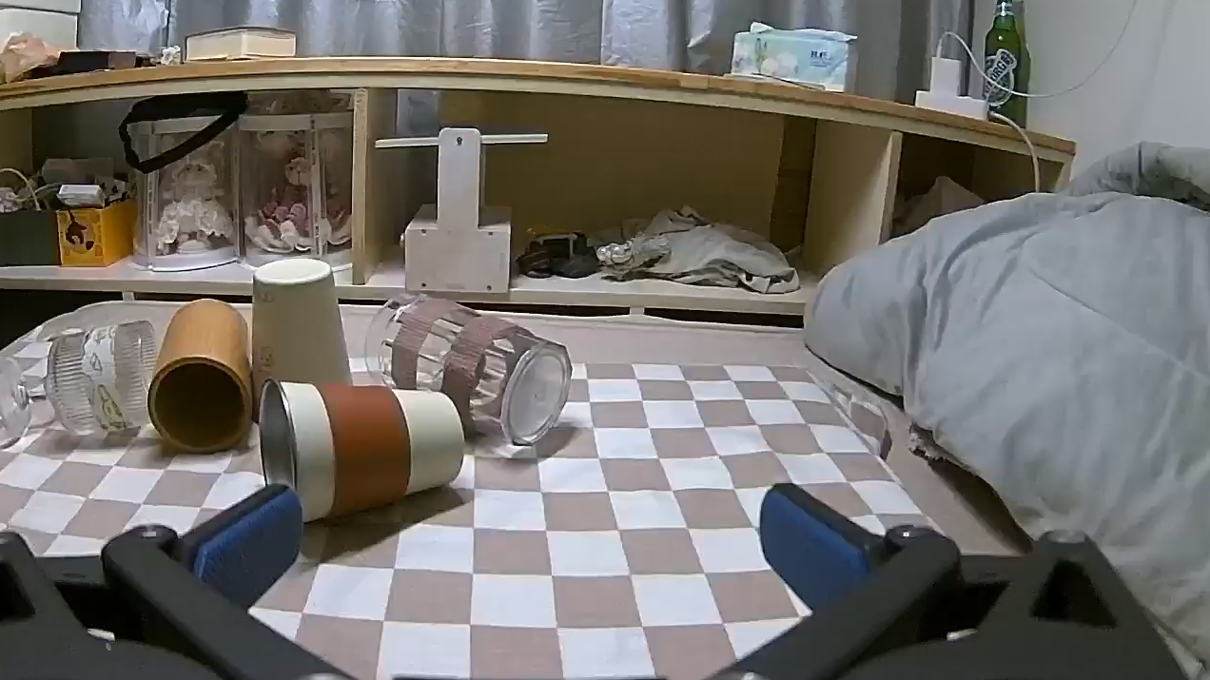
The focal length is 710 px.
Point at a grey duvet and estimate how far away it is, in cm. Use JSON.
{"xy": [1089, 342], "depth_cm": 42.5}
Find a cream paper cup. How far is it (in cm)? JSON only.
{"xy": [365, 445], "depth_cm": 34.0}
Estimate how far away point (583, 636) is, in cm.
28.9
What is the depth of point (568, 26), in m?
1.024
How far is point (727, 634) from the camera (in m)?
0.288
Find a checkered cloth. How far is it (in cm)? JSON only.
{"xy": [593, 553], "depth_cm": 34.4}
